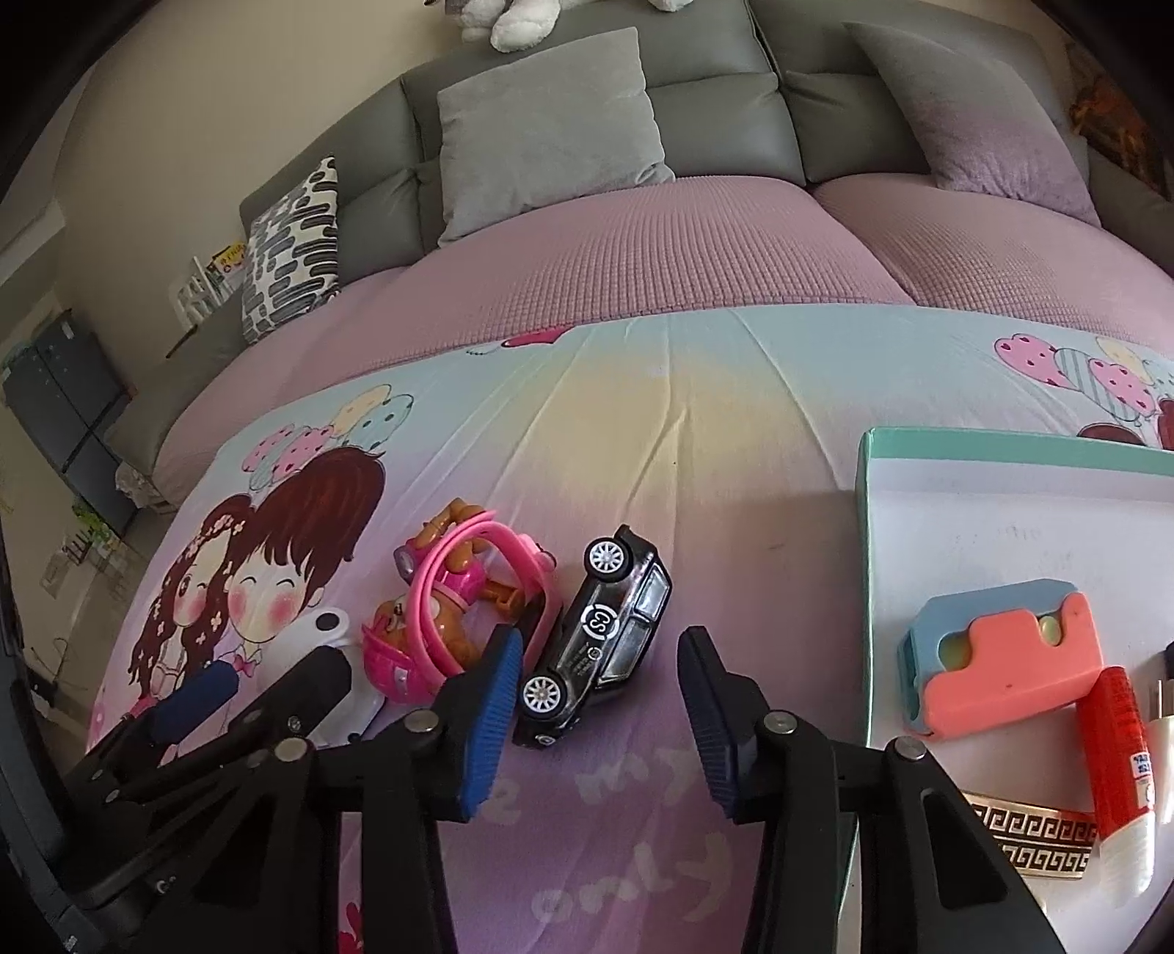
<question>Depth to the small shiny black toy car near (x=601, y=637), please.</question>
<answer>Close to 12.2 cm.</answer>
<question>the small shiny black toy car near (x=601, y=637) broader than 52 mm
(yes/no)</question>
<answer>No.</answer>
